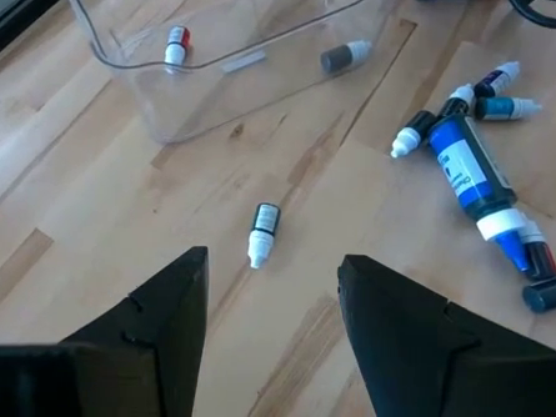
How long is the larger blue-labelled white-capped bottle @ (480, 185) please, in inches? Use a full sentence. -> Taking its longest dimension, the larger blue-labelled white-capped bottle @ (480, 185) measures about 4.8 inches.
